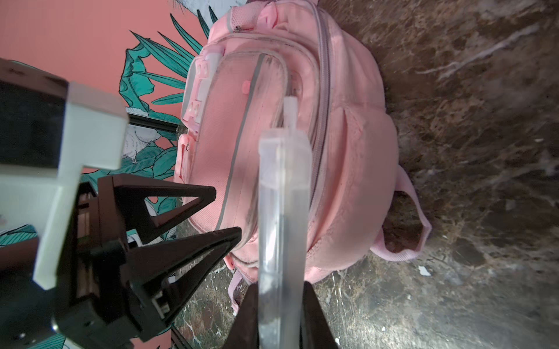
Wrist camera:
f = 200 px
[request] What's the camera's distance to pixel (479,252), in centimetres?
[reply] I'd estimate 12.7 centimetres.
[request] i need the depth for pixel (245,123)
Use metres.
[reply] 0.217 metres or so.
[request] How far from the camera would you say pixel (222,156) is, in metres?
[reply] The depth is 0.248 metres.
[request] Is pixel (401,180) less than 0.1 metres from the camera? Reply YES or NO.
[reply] NO
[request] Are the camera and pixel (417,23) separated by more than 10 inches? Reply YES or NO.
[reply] NO
